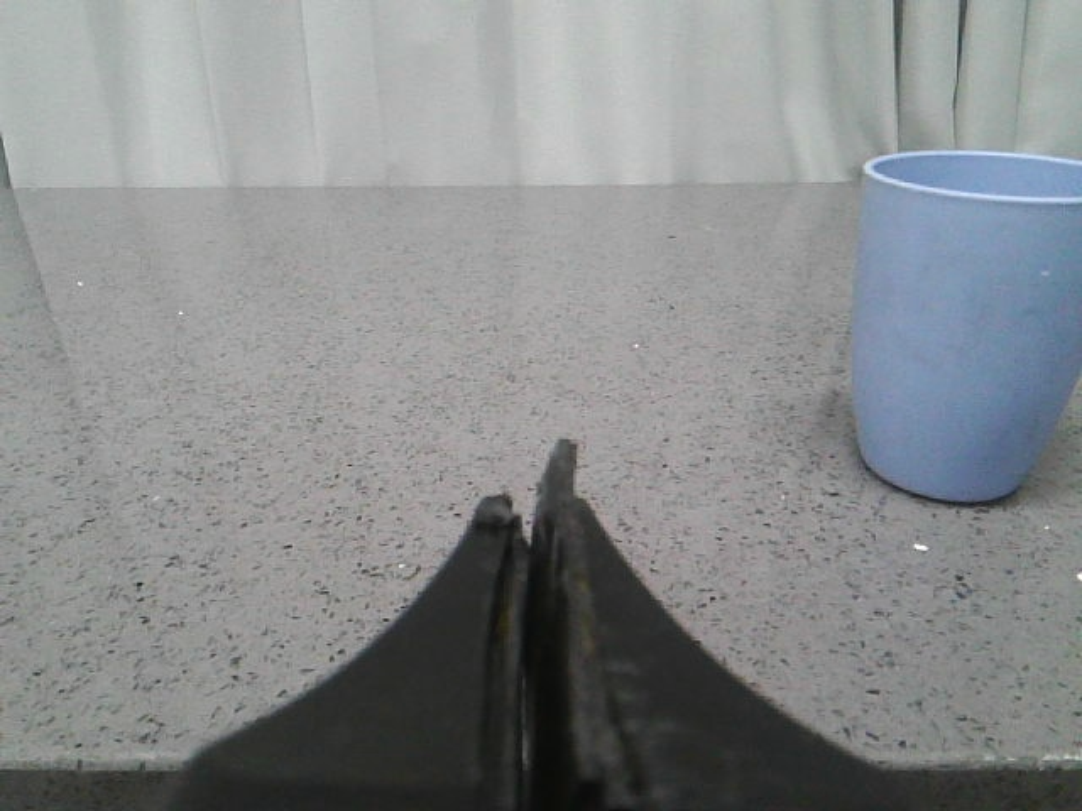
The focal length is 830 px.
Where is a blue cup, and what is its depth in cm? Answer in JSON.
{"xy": [966, 321], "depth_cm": 24.6}
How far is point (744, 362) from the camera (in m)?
0.390
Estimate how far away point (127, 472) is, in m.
0.308
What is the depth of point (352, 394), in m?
0.366
